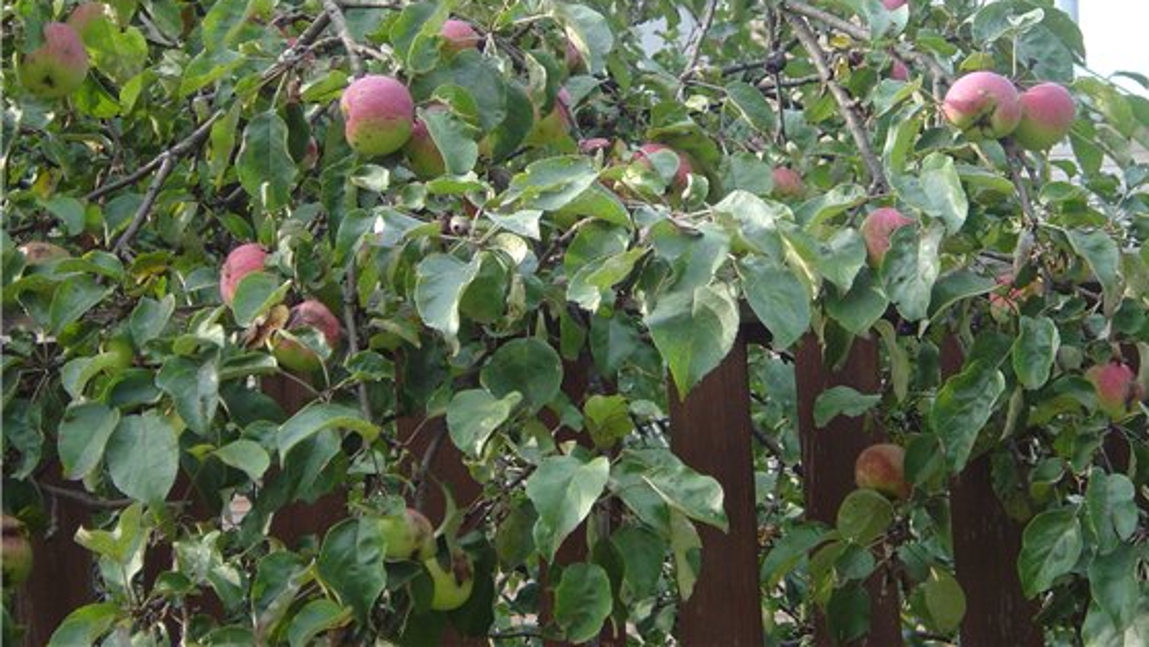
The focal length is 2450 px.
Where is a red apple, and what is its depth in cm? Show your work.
Pixel: (983, 106)
Edges: (944, 97), (1020, 112)
Size in the image = √((1020 − 944)² + (112 − 97)²) = 77 px
Real size ≈ 6.5 cm
Depth = focal length × real size ÷ size in the image = 2450 × 6.5 ÷ 77 = 206.8 cm
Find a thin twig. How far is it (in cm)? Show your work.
Pixel: (841, 101)
Edges: (793, 13), (886, 188)
Size in the image = √((886 − 793)² + (188 − 13)²) = 198 px
Real size ≈ 18.5 cm
Depth = focal length × real size ÷ size in the image = 2450 × 18.5 ÷ 198 = 228.9 cm
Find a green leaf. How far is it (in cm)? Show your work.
Pixel: (668, 485)
Edges: (618, 464), (725, 512)
Size in the image = √((725 − 618)² + (512 − 464)²) = 117 px
Real size ≈ 8.9 cm
Depth = focal length × real size ÷ size in the image = 2450 × 8.9 ÷ 117 = 186.4 cm
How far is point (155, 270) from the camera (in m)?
2.221
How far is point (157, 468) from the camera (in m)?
1.879
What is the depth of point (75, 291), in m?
1.996
